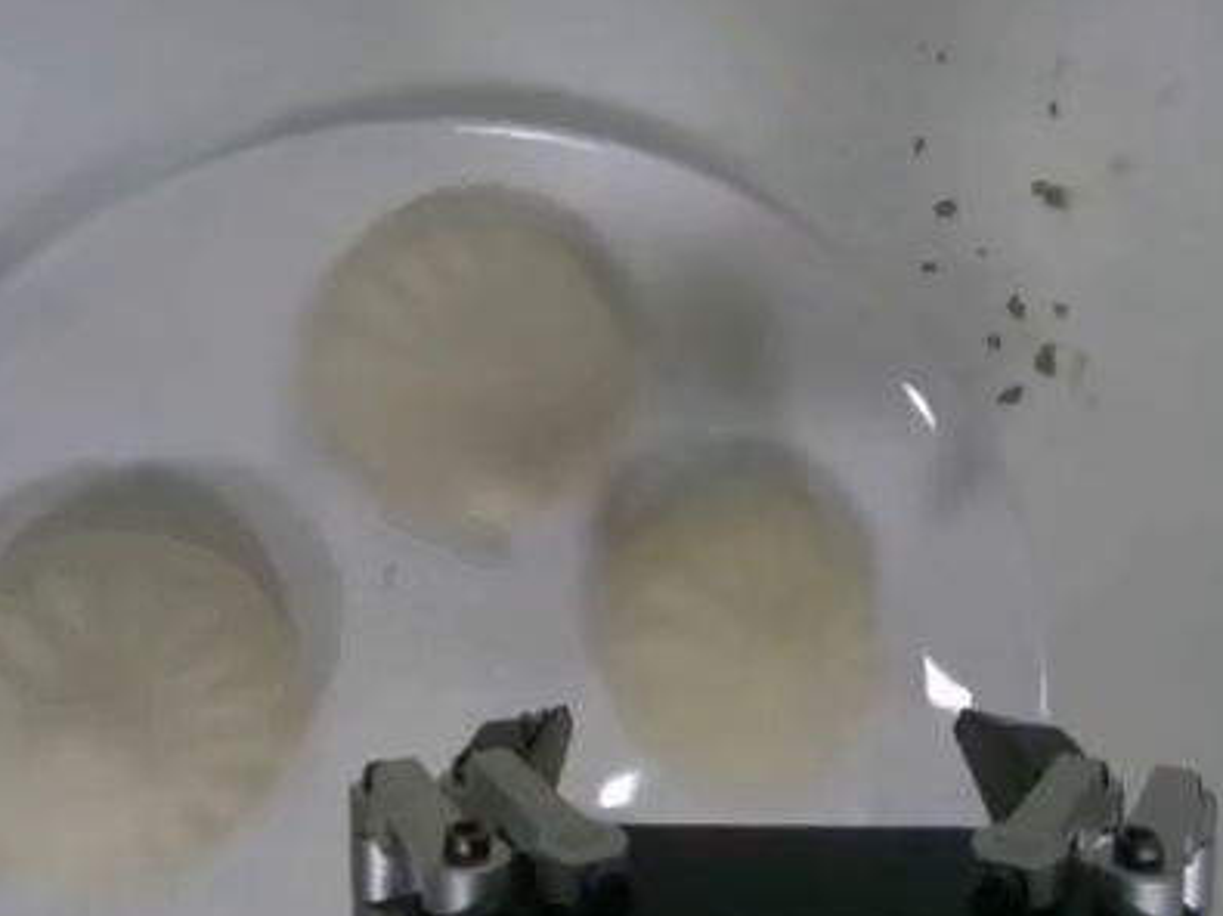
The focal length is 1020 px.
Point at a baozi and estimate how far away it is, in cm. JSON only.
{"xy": [732, 598], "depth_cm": 29.4}
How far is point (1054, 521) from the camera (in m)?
0.336
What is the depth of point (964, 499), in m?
0.307
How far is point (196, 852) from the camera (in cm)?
21.6
